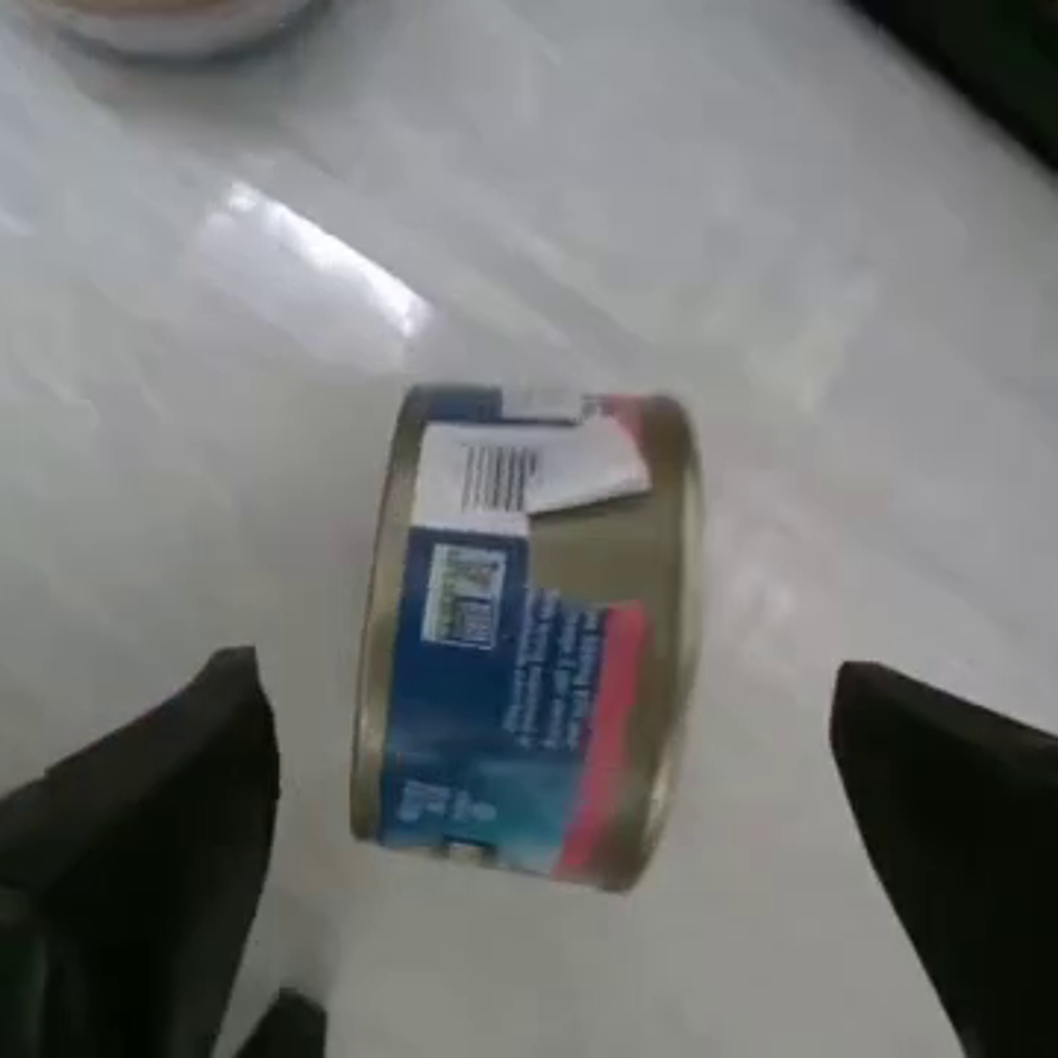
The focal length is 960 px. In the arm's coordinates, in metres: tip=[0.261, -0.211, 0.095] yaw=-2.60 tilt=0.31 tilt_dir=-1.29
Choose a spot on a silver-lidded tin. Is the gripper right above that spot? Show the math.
Silver-lidded tin: at (530, 627)
Spot straight below the gripper: (562, 685)
Gap right in the picture ~ -0.004 m
Gap up in the picture ~ 0.007 m
Picture right, in the arm's axes = (cos(yaw), sin(yaw)) = (cos(-2.60), sin(-2.60)) = (-0.857, -0.516)
Picture up, in the arm's axes = (-sin(yaw), cos(yaw)) = (0.516, -0.857)
Move = gap right * picture right + gap up * picture up = -0.004 * (-0.857, -0.516) + 0.007 * (0.516, -0.857) = (0.007, -0.004) m
New position = tip + move = (0.261, -0.211) + (0.007, -0.004) = (0.268, -0.215) m
Length of the move = sqrt(0.007**2 + (-0.004)**2) = 0.008 m
Lined up (within 0.02 m)? 0.008 < 0.02, so yes
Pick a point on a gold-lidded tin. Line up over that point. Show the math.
Gold-lidded tin: at (606, 553)
Spot straight below the gripper: (562, 685)
Gap right in the picture ~ 0.006 m
Gap up in the picture ~ 0.015 m
Picture right, in the arm's axes = (cos(yaw), sin(yaw)) = (cos(-2.60), sin(-2.60)) = (-0.857, -0.516)
Picture up, in the arm's axes = (-sin(yaw), cos(yaw)) = (0.516, -0.857)
Move = gap right * picture right + gap up * picture up = 0.006 * (-0.857, -0.516) + 0.015 * (0.516, -0.857) = (0.003, -0.016) m
New position = tip + move = (0.261, -0.211) + (0.003, -0.016) = (0.264, -0.227) m
Length of the move = sqrt(0.003**2 + (-0.016)**2) = 0.016 m
Lined up already (within 0.02 m)? 0.016 < 0.02, so yes
